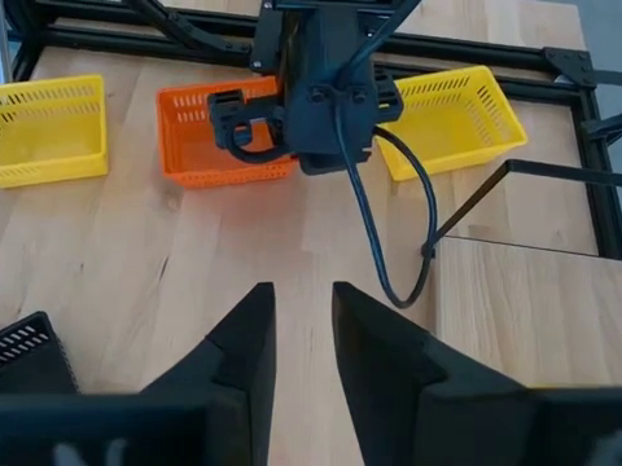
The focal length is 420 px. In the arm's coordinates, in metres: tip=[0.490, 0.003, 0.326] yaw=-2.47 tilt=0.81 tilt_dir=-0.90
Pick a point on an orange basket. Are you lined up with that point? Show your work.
Orange basket: at (205, 157)
Where the gripper would land, going straight down: (275, 398)
Gap right in the picture ≈ -0.086 m
Gap up in the picture ≈ 0.275 m
Picture right, in the arm's axes = (cos(yaw), sin(yaw)) = (cos(-2.47), sin(-2.47)) = (-0.783, -0.622)
Picture up, in the arm's axes = (-sin(yaw), cos(yaw)) = (0.622, -0.783)
Move = gap right * picture right + gap up * picture up = -0.086 * (-0.783, -0.622) + 0.275 * (0.622, -0.783) = (0.238, -0.162) m
New position = tip + move = (0.490, 0.003) + (0.238, -0.162) = (0.728, -0.159) m
Distance to move = sqrt(0.238^2 + (-0.162)^2) = 0.288 m
Lined up (within 0.02 m)? 0.288 >= 0.02, so no
